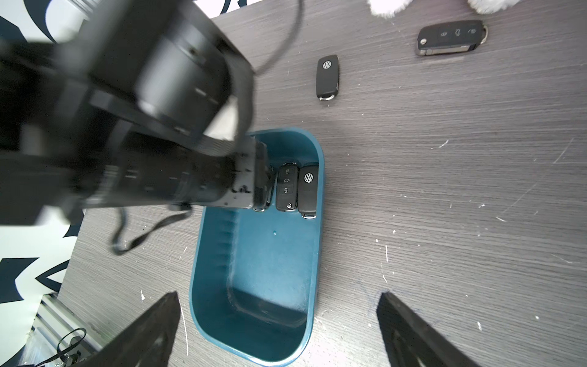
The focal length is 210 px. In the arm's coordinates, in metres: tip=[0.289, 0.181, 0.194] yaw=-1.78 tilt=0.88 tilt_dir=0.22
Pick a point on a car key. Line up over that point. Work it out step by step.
Car key: pixel (459, 36)
Spot straight below the gripper: (353, 273)
Error right in the picture: about 0.150 m
Error up in the picture: about 0.256 m
Picture right, in the arm's axes = (cos(yaw), sin(yaw)) = (cos(-1.78), sin(-1.78)) = (-0.208, -0.978)
Picture up, in the arm's axes = (-sin(yaw), cos(yaw)) = (0.978, -0.208)
Move = error right * picture right + error up * picture up = 0.150 * (-0.208, -0.978) + 0.256 * (0.978, -0.208) = (0.219, -0.200) m
Target = tip + move = (0.289, 0.181) + (0.219, -0.200) = (0.508, -0.019) m
Length of the move = sqrt(0.219^2 + (-0.200)^2) = 0.297 m
Already lined up (within 0.02 m)? 0.297 >= 0.02, so no
